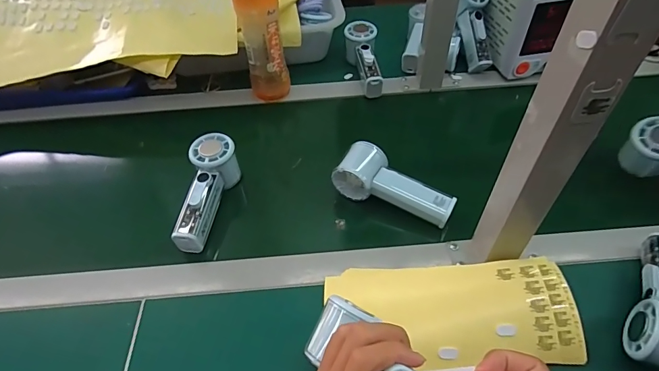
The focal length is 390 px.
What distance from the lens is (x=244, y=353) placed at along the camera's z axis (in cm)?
40.1

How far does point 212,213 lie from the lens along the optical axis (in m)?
0.484

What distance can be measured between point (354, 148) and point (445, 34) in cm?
23.9

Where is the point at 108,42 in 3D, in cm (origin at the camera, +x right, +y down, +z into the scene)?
(-33.9, -21.9, 60.0)

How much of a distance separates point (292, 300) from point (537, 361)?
252mm

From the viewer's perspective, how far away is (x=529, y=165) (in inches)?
12.74

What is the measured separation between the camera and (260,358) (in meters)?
0.399

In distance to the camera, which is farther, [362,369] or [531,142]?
[531,142]

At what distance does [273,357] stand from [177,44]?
49.3cm

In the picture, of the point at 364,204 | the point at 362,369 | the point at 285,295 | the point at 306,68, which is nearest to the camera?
the point at 362,369

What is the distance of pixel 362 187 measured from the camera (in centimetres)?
48.2

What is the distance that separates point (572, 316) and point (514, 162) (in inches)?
6.33

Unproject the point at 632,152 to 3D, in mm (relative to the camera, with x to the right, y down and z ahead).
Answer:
(382, -42, 489)

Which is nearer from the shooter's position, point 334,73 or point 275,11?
point 275,11

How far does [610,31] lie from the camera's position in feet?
0.758

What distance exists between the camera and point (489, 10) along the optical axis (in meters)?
0.661

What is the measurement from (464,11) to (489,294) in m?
0.498

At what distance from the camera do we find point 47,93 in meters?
0.657

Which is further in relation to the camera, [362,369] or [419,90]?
[419,90]

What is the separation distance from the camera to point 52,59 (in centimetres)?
58.7

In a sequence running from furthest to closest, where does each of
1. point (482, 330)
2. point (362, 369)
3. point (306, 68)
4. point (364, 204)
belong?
point (306, 68) → point (364, 204) → point (482, 330) → point (362, 369)

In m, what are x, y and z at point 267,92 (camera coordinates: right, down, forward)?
(-0.102, -0.152, 0.640)

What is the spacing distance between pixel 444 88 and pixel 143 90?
519 mm
